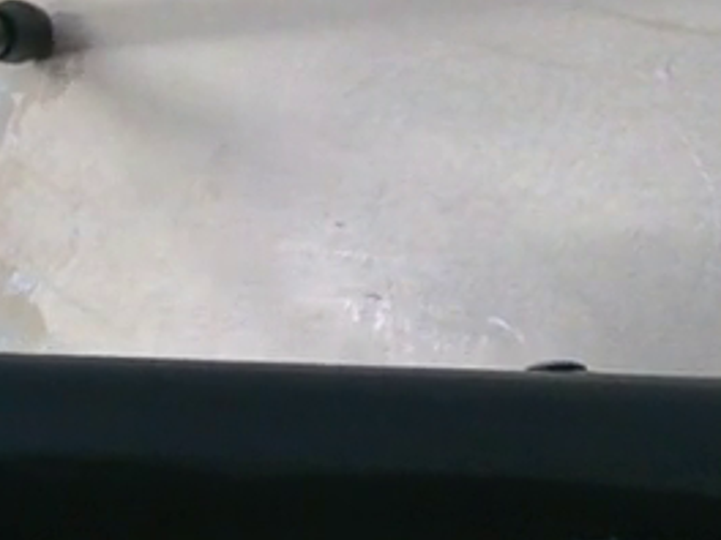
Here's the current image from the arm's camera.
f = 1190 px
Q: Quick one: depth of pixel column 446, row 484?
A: 7.9 centimeters.
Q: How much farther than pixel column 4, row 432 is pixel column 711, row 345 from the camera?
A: 14.2 centimeters.
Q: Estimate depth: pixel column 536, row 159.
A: 24.7 centimeters.
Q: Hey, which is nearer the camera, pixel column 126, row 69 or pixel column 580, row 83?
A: Pixel column 580, row 83.
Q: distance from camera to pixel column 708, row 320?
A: 21.5 centimeters.
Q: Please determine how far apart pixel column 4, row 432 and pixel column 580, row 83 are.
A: 19.4 centimeters.
